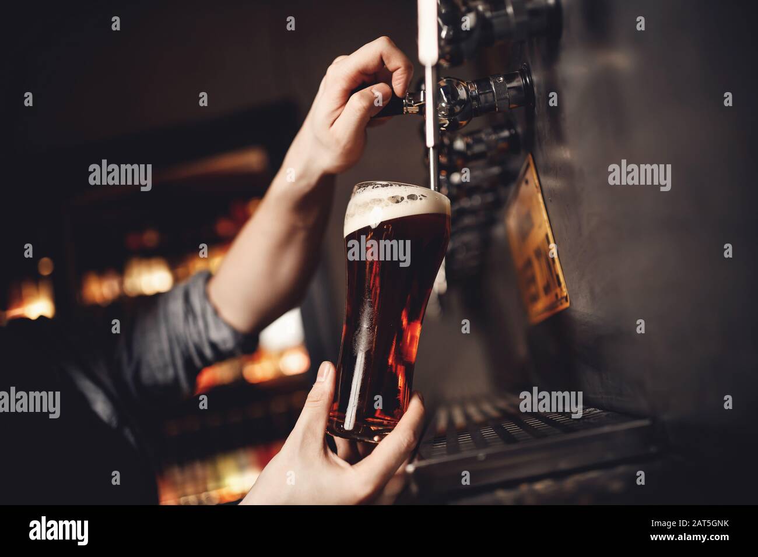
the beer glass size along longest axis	17.5 cm.
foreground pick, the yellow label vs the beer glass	The beer glass.
